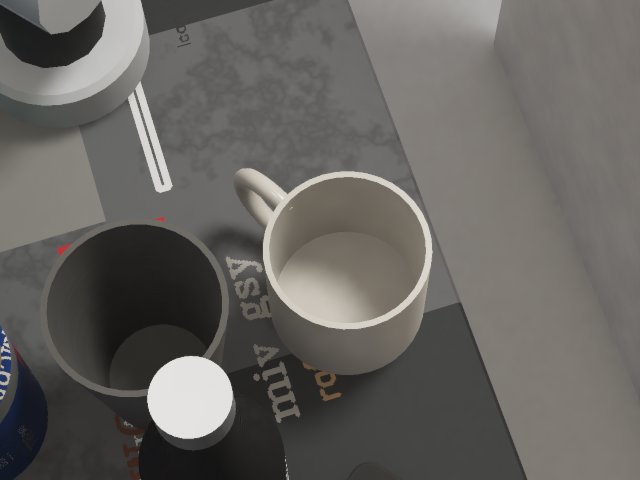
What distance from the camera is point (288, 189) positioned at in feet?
2.65

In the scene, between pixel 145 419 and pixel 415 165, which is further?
pixel 415 165

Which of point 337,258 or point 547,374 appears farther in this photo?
point 547,374

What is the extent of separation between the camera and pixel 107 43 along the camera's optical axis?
801 mm

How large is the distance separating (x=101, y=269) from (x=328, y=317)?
0.13 m

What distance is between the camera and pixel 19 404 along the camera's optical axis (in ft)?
2.27

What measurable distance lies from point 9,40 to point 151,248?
0.16 meters

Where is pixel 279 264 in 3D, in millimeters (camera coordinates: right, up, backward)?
(-21, -13, -771)

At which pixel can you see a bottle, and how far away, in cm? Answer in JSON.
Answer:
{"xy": [207, 428], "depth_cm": 52.1}

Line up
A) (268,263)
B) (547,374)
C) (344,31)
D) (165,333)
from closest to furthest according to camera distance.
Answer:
(268,263) < (165,333) < (344,31) < (547,374)

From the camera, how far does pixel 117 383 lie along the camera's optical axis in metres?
0.76

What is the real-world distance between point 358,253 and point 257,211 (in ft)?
0.19

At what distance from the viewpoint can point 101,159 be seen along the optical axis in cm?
81.4

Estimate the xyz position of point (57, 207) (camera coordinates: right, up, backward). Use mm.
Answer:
(-141, 18, -804)

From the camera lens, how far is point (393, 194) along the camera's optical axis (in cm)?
72.7

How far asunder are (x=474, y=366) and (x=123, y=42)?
25.4 cm

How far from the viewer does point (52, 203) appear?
805mm

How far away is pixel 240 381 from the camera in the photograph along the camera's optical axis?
0.77 meters
